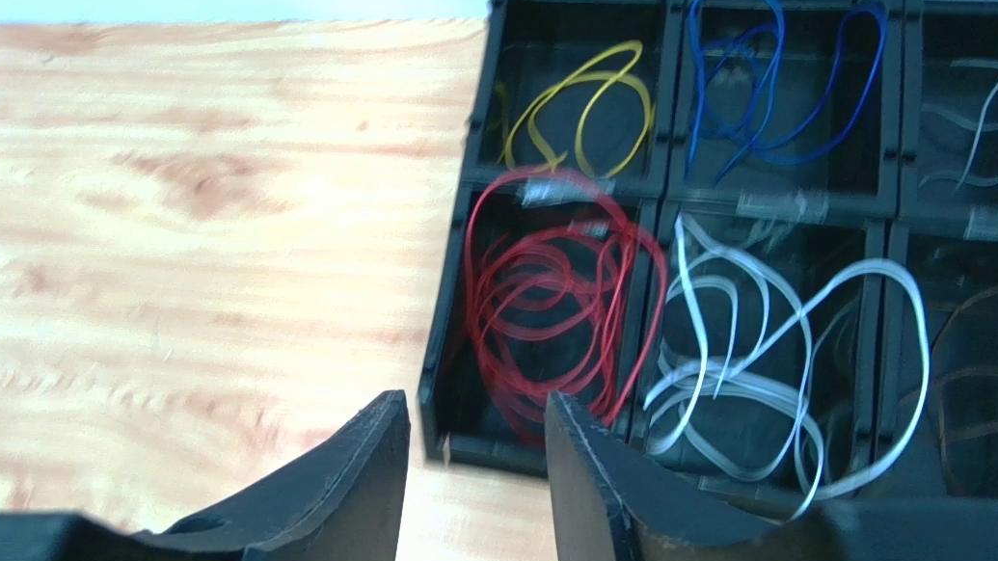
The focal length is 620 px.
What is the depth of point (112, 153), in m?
0.525
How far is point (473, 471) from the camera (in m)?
0.424
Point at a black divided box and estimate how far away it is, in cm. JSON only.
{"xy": [843, 29], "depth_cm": 41.2}
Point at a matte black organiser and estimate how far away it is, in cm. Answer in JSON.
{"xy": [967, 34], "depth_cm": 39.6}
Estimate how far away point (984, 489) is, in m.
0.371
